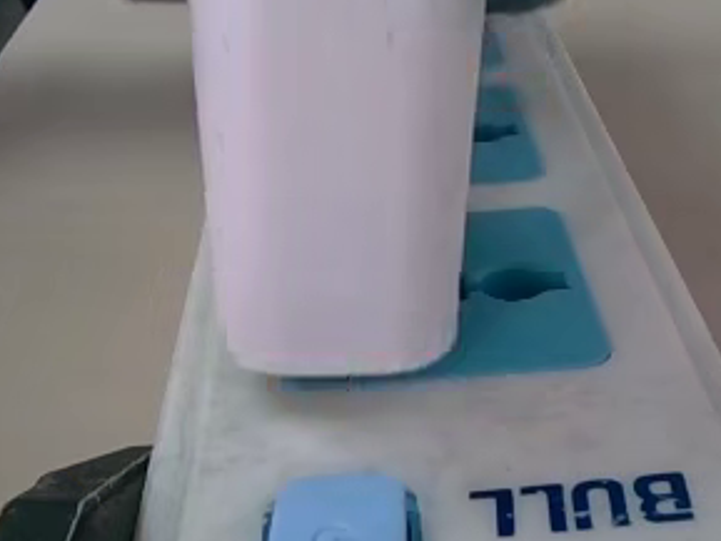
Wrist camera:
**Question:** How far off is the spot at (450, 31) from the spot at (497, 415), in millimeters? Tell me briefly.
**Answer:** Straight-line distance, the spot at (497, 415) to the spot at (450, 31): 32 mm.

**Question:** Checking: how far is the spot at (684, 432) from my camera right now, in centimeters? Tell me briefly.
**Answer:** The distance between the lens and the spot at (684, 432) is 8.2 cm.

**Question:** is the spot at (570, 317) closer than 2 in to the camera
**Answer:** no

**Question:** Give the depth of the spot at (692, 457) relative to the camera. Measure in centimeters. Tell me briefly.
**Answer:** In camera coordinates, the spot at (692, 457) has a depth of 7.9 cm.

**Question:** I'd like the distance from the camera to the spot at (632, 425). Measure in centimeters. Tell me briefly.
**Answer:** The estimated depth of the spot at (632, 425) from the camera is 8.3 cm.

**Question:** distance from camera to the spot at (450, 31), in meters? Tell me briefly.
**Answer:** From where the picture was taken, the spot at (450, 31) is about 0.077 m away.

